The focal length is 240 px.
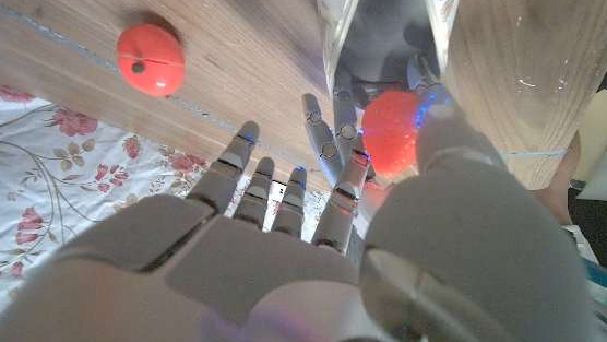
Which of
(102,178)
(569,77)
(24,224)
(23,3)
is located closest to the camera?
(569,77)

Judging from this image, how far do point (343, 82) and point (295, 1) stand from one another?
6.9cm

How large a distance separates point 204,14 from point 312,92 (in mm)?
133

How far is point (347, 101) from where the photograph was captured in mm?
209

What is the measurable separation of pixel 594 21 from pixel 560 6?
3.2 centimetres

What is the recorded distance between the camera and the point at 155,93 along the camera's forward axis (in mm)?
242

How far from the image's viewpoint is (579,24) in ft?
0.564

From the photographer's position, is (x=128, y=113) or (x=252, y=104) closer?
(x=252, y=104)

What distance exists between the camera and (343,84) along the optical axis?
21.4cm

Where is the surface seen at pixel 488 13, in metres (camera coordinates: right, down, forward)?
(0.135, -0.106, 0.176)

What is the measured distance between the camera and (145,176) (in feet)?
1.839

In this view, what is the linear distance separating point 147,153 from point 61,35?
0.324m

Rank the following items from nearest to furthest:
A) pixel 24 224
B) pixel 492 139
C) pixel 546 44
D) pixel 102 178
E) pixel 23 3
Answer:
pixel 546 44, pixel 23 3, pixel 492 139, pixel 24 224, pixel 102 178

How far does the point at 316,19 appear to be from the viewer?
203mm

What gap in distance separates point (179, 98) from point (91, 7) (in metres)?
0.144

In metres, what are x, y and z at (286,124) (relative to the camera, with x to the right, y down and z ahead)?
(-0.026, -0.070, 0.395)

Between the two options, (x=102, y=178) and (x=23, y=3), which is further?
(x=102, y=178)

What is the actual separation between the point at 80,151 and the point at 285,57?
18.93 inches

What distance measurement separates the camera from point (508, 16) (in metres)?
0.175

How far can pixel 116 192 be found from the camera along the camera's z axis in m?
0.516

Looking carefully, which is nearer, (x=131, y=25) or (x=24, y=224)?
(x=131, y=25)

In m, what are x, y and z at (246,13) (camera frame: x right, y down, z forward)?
(-0.048, -0.123, 0.211)

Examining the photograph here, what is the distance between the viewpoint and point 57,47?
0.301m
